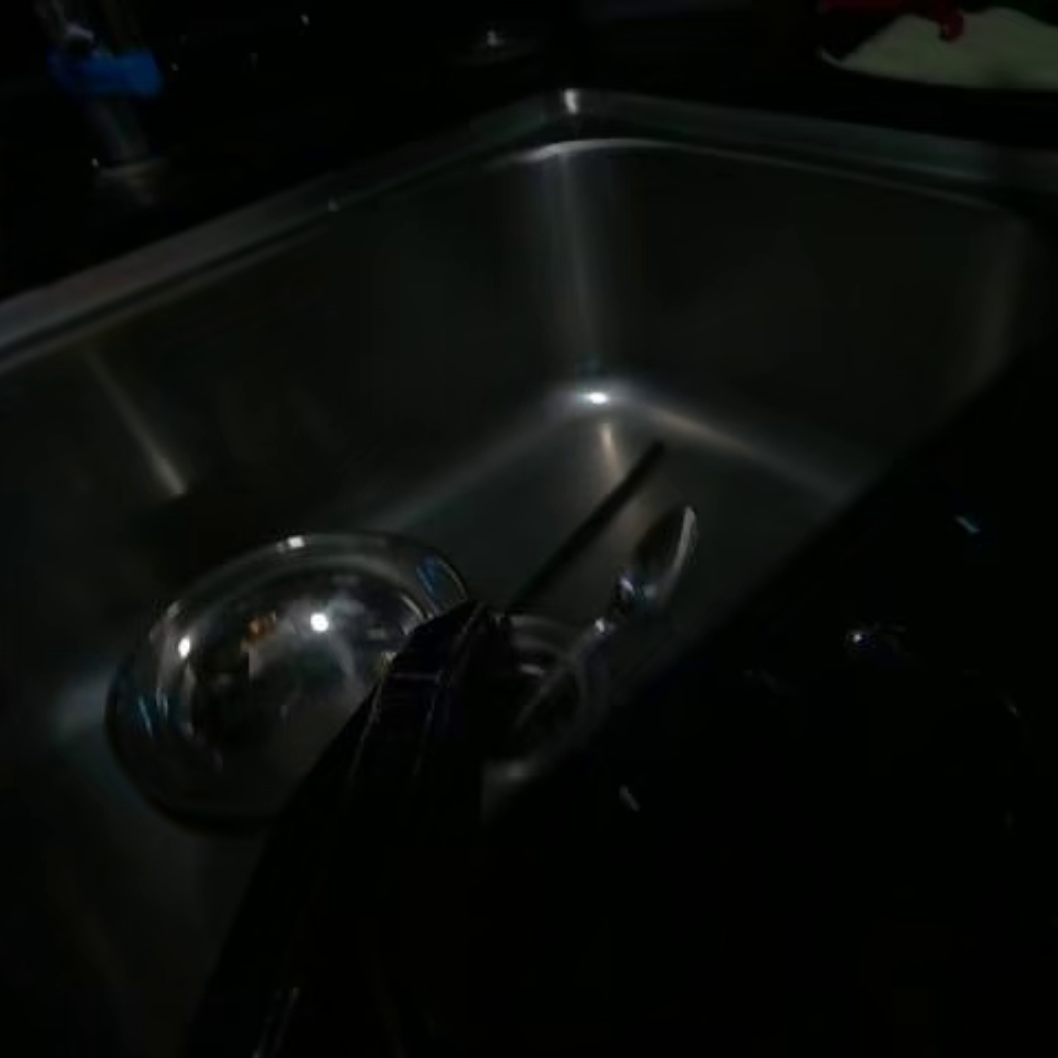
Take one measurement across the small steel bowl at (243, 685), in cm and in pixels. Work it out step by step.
Actual size ≈ 16.3 cm
Edges: (146, 795), (376, 537)
Size in pixels = √((376 − 146)² + (795 − 537)²) = 346 px
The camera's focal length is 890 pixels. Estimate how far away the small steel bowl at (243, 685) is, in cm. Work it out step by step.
Distance = focal length × actual size / size in pixels = 890 × 16.3 / 346 = 41.9 cm
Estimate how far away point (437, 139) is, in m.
0.528
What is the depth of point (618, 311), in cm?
58.3
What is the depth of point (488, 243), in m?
0.543
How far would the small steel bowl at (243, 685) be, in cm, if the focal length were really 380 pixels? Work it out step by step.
Distance = focal length × actual size / size in pixels = 380 × 16.3 / 346 = 17.9 cm
